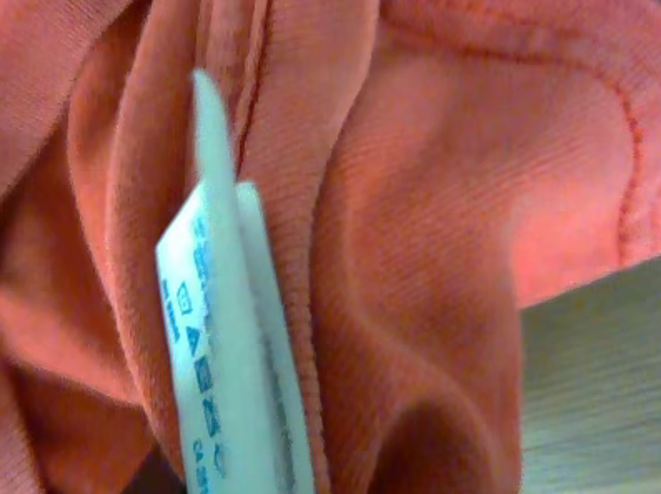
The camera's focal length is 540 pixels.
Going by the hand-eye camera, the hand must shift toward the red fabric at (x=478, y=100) up.
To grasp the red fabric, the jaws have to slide right.
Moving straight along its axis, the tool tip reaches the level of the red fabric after 3.3cm.
